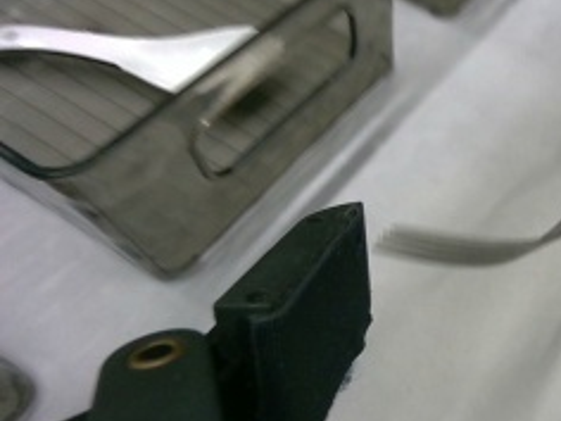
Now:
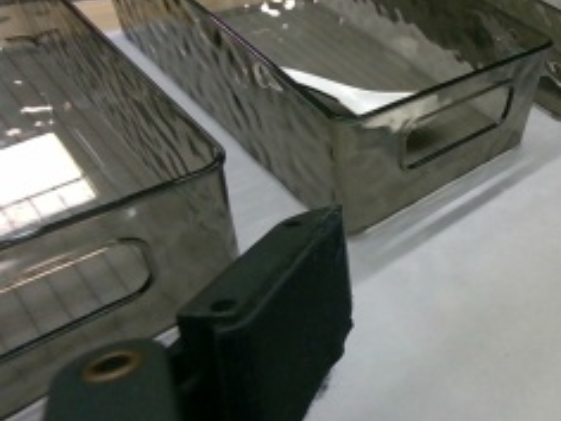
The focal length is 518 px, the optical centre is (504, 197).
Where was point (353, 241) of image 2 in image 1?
[183, 280]
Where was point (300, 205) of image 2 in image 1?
[101, 242]
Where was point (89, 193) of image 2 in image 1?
out of view
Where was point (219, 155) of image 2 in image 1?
out of view
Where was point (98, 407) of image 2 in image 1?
on the gripper
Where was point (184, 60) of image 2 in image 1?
out of view
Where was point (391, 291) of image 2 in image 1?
hidden
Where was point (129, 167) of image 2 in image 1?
out of view
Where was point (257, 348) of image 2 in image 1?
on the gripper
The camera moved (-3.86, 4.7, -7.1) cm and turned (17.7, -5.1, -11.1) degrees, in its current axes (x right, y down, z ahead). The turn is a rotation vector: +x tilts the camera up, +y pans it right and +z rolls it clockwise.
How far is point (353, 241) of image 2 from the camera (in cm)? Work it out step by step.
Match in image 1: (183, 280)
Lens distortion: small
With the camera's turn undone = (183, 280) rotated by (-17.7, 5.1, 11.1) degrees = (195, 384)
Disparity in x = 195 - 353 = -158 px
Pixels from centre = 195 - 504 = -309 px
Depth = (focal length · move right - pixels from centre · move ahead) / disparity = (518 · (-3.86) - (-309) · (-7.1)) / (-158) = (-1999.48 - 2193.9) / (-158) = -4193.38 / (-158) = 26.5 cm
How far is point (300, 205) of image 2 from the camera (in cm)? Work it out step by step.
Match in image 1: (101, 242)
Lens distortion: small
With the camera's turn undone = (101, 242) rotated by (-17.7, 5.1, 11.1) degrees = (136, 327)
Disparity in x = 136 - 300 = -164 px
Pixels from centre = 136 - 504 = -368 px
Depth = (focal length · move right - pixels from centre · move ahead) / disparity = (518 · (-3.86) - (-368) · (-7.1)) / (-164) = (-1999.48 - 2612.8) / (-164) = -4612.28 / (-164) = 28.1 cm
